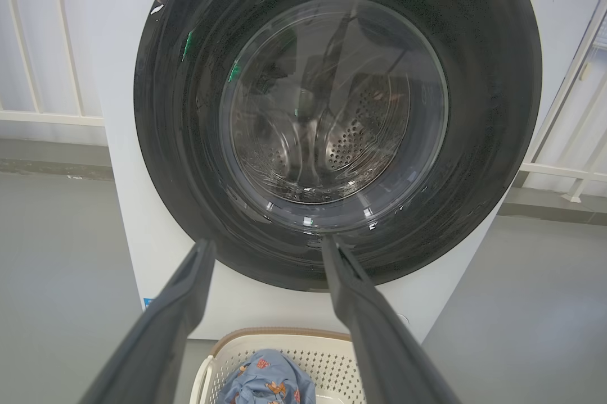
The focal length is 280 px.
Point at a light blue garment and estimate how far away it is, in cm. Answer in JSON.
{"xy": [268, 382], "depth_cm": 39.9}
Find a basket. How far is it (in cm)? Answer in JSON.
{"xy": [318, 349], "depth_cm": 46.4}
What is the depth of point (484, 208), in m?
0.355
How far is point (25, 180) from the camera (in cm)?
103.2
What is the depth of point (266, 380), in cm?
40.1
